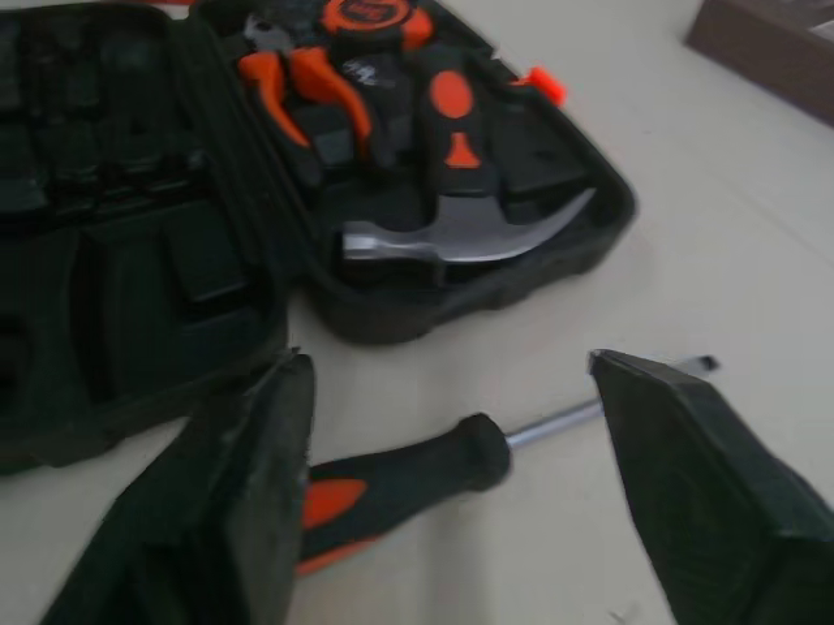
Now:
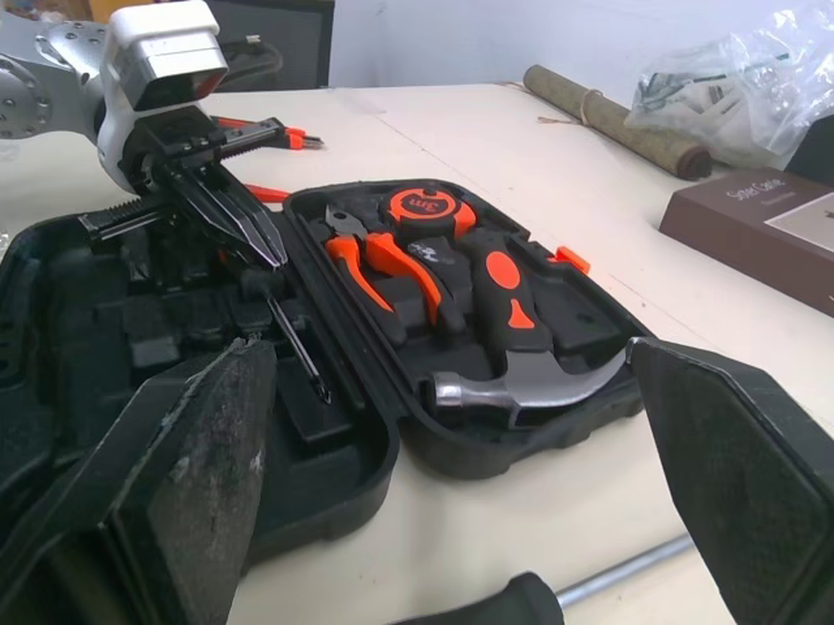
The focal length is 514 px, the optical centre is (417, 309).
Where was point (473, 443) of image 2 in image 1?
[380, 304]
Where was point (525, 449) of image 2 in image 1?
[442, 312]
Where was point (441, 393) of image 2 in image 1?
[350, 247]
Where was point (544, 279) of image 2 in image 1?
[504, 107]
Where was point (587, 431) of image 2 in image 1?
[525, 290]
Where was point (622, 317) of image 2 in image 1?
[589, 157]
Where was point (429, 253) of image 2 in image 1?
[366, 74]
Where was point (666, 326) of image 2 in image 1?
[648, 167]
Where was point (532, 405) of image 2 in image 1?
[460, 260]
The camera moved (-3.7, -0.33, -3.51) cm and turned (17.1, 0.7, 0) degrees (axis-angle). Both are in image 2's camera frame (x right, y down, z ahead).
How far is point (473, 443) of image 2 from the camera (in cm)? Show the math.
Same point in image 1: (380, 304)
Lens distortion: small
Corrected for the turn = (380, 304) rotated by (-17.1, -0.7, 0) degrees = (372, 462)
Disparity in x = 372 - 473 = -101 px
Pixels from centre = 372 - 417 = -45 px
Depth = (focal length × move right - pixels from centre × move ahead) / disparity = (514 × (-3.7) - (-45) × (-3.51)) / (-101) = (-1901.8 - 157.95) / (-101) = -2059.75 / (-101) = 20.4 cm
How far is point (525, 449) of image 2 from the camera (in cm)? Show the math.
Same point in image 1: (442, 312)
Lens distortion: small
Corrected for the turn = (442, 312) rotated by (-17.1, -0.7, 0) degrees = (437, 470)
Disparity in x = 437 - 525 = -88 px
Pixels from centre = 437 - 417 = 20 px
Depth = (focal length × move right - pixels from centre × move ahead) / disparity = (514 × (-3.7) - 20 × (-3.51)) / (-88) = (-1901.8 - (-70.2)) / (-88) = -1831.6 / (-88) = 20.8 cm
